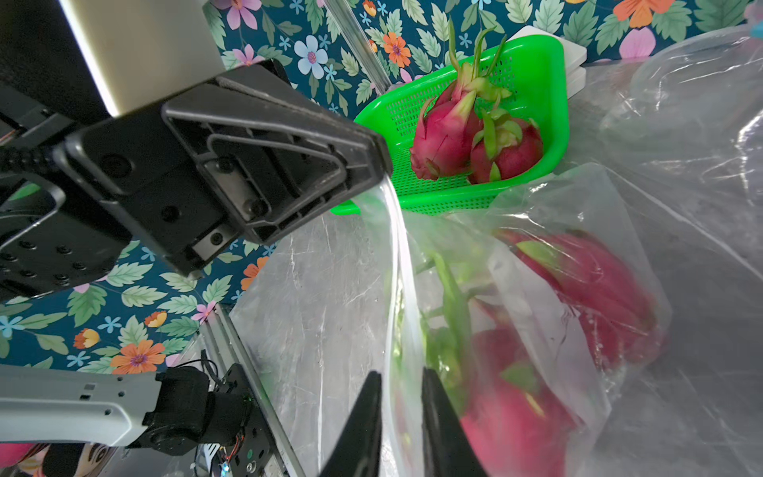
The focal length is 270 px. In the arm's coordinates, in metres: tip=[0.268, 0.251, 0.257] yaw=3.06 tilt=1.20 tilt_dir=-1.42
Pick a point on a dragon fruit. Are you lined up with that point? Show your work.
Dragon fruit: pixel (507, 151)
Where the gripper would land if it went straight down: (395, 384)
Offset right in the picture ≈ 0.069 m
Offset up in the picture ≈ 0.230 m
Picture right, in the arm's axes = (cos(yaw), sin(yaw)) = (cos(3.06), sin(3.06)) = (-0.997, 0.082)
Picture up, in the arm's axes = (-sin(yaw), cos(yaw)) = (-0.082, -0.997)
Move = offset right × picture right + offset up × picture up = 0.069 × (-0.997, 0.082) + 0.230 × (-0.082, -0.997) = (-0.088, -0.224) m
Goal = tip + move = (0.268, 0.251) + (-0.088, -0.224) = (0.180, 0.027) m
Length of the move = √((-0.088)² + (-0.224)²) = 0.241 m
Lined up (within 0.02 m)? 0.241 ≥ 0.02, so no
